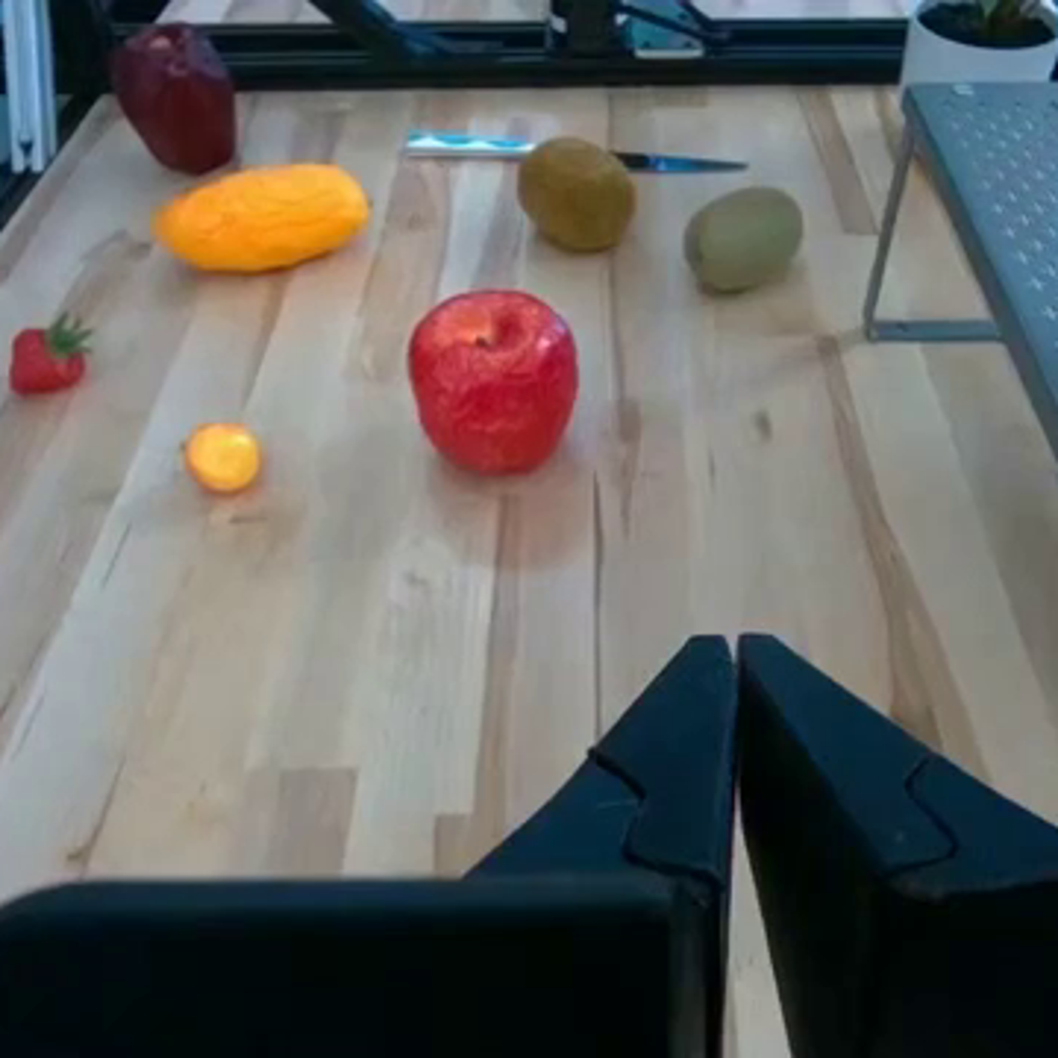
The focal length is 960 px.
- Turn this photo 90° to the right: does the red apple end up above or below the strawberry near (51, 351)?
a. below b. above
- a. below
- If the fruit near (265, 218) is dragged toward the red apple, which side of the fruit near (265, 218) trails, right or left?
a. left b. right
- a. left
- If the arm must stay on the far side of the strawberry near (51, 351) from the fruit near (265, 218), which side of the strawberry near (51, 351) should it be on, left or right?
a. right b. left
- b. left
